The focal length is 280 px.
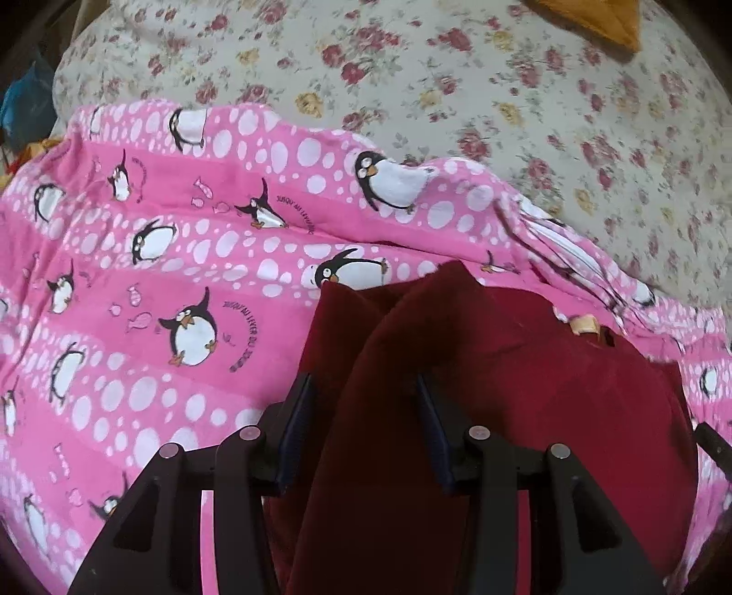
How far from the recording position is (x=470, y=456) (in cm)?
6.9

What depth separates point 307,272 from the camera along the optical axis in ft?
0.658

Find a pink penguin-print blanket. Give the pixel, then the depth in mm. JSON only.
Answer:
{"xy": [137, 275], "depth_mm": 174}

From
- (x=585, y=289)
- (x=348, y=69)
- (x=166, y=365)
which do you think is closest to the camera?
(x=166, y=365)

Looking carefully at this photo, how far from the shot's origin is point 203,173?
0.196 metres

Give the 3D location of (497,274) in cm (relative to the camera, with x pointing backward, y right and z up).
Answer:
(-21.0, 10.6, 2.6)

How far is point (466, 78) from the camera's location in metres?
0.170

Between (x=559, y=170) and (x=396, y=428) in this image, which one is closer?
(x=396, y=428)

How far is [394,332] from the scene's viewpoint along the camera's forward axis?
0.131 metres

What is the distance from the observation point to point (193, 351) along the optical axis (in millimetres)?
147

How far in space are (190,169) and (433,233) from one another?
219mm

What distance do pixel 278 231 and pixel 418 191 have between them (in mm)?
113

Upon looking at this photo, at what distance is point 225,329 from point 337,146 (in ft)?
0.472

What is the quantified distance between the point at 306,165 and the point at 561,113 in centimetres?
24.8

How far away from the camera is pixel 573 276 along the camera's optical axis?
0.200m

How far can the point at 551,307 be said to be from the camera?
0.197 m

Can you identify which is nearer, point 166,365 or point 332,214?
point 166,365

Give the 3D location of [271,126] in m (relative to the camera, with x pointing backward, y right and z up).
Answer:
(-0.172, -0.072, 0.137)

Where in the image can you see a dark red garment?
(526,412)
